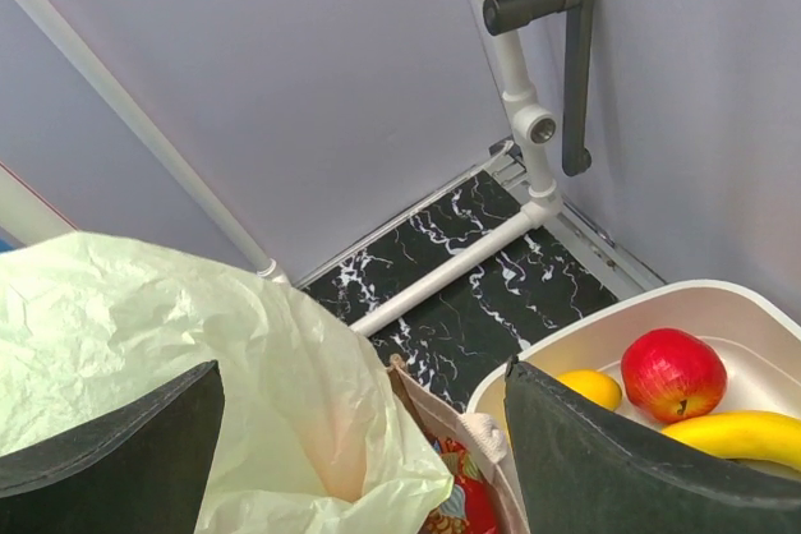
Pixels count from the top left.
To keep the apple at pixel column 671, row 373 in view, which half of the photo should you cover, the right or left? left
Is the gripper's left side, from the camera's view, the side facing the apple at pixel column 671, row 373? no
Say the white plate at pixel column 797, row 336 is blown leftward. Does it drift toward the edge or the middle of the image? the middle
